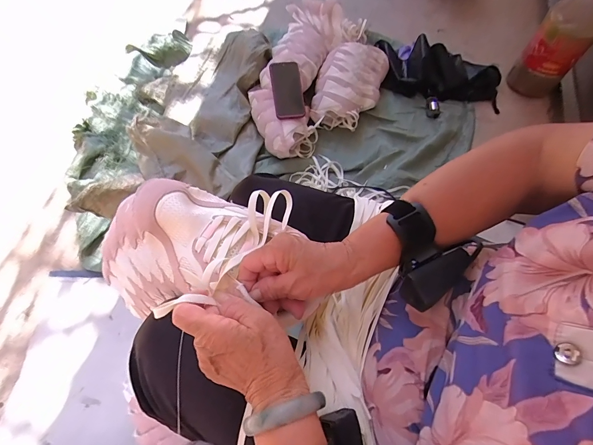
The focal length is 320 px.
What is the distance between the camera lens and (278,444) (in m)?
0.221

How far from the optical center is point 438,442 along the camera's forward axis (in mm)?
207

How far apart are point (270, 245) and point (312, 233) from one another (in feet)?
0.376

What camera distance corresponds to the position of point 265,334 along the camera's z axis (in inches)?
9.93

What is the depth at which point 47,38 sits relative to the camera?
1406mm

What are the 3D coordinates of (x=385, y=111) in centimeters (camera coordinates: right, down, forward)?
(30.0, -37.4, 106.2)

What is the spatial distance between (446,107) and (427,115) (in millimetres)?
70

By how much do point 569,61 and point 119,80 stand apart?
1.453 m

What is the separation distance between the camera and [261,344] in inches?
9.67

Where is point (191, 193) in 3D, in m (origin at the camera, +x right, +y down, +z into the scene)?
(-0.122, -0.033, 0.369)

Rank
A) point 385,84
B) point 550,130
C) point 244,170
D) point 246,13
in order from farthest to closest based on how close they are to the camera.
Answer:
point 246,13 → point 385,84 → point 244,170 → point 550,130

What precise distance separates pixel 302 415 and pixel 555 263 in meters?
0.206

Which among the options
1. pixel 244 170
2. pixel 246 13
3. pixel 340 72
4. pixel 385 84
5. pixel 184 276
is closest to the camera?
pixel 184 276

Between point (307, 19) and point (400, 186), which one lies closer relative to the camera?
point (400, 186)

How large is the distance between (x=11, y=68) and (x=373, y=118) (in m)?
1.549

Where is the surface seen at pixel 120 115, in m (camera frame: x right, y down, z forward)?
(-0.549, -0.334, 1.004)

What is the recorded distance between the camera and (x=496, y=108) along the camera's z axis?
107.2cm

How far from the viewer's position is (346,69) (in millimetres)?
992

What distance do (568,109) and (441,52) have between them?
1.451 ft

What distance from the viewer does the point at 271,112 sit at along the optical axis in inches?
34.91

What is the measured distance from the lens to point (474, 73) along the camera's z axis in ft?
3.590

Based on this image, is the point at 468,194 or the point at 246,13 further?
the point at 246,13

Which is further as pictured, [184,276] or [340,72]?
[340,72]
